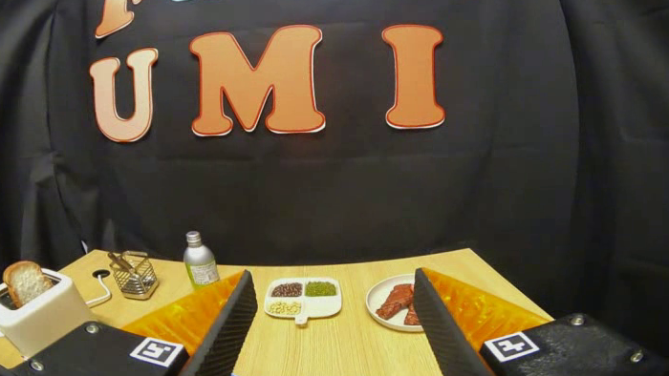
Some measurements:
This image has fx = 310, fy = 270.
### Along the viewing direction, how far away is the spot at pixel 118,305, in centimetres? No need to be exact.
53 centimetres

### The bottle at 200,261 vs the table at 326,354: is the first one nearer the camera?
No

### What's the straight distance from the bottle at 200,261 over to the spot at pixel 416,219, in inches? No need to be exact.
22 inches

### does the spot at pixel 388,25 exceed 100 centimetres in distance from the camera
No

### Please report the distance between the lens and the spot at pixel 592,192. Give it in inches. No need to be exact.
29 inches

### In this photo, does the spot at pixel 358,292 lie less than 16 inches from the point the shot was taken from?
No

